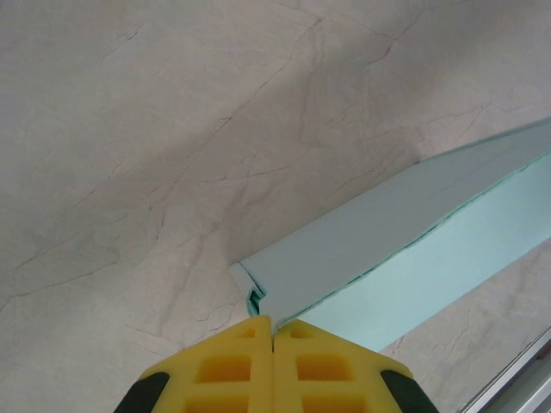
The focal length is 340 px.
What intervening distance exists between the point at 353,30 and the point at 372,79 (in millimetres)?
38

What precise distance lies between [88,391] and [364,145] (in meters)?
0.23

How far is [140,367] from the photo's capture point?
201mm

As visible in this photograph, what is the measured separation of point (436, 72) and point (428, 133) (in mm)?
47

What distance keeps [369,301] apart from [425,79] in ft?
0.67

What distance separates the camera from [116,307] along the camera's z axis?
0.661 feet

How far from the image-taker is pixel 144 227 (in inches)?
8.15

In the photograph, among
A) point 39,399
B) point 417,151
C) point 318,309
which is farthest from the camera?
point 417,151

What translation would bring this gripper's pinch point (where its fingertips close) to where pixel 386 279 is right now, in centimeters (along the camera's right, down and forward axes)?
(3.5, -1.3, 1.3)

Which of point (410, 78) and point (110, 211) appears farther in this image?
point (410, 78)

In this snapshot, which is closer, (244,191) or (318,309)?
(318,309)

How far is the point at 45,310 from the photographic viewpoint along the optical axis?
195mm

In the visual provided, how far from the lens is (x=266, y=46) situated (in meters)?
0.23

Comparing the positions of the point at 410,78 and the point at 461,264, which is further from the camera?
the point at 410,78

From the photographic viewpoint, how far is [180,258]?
0.21 metres

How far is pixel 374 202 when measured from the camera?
17.7 centimetres

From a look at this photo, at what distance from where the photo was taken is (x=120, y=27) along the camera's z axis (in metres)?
0.21

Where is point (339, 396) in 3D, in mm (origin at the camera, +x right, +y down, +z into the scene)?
(12, 33, 58)

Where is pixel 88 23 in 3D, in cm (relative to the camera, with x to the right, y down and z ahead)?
(-11.4, -11.5, 20.9)

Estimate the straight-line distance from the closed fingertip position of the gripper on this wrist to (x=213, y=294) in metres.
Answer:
0.12

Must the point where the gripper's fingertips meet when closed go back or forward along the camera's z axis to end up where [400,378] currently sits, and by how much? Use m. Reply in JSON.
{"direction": "back", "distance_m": 0.032}

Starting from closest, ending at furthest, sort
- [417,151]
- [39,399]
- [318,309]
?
[318,309], [39,399], [417,151]

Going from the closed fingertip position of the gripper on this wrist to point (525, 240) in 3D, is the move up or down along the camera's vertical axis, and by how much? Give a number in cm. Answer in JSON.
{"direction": "up", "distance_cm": 2.3}

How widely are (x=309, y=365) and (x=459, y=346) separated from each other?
0.708 feet

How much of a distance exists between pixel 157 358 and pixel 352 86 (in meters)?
0.22

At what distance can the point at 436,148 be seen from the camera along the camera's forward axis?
0.799ft

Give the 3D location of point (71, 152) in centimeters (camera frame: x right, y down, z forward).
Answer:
(-12.0, -3.3, 20.3)
